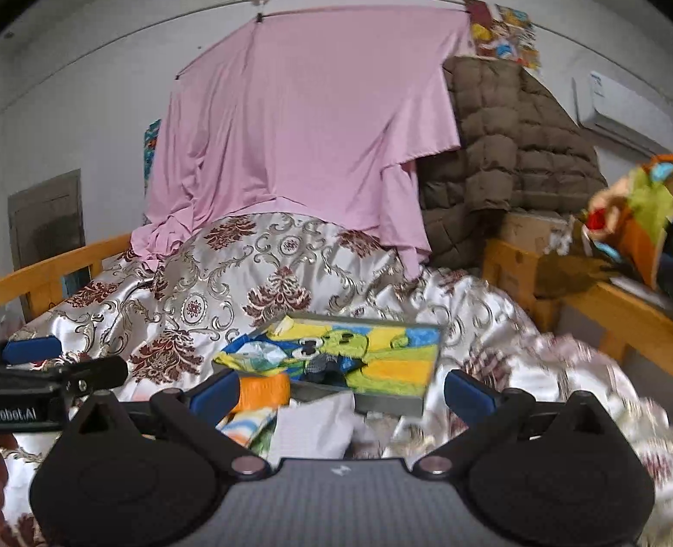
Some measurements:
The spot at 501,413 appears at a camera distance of seven centimetres.
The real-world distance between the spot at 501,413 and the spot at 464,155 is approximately eighty-three centimetres.
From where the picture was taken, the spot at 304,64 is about one hundred eight centimetres away.
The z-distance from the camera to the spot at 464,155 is seventy-six centimetres.
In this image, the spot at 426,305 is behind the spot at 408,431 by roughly thirty-one centimetres.
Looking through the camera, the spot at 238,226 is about eighty-nine centimetres away.
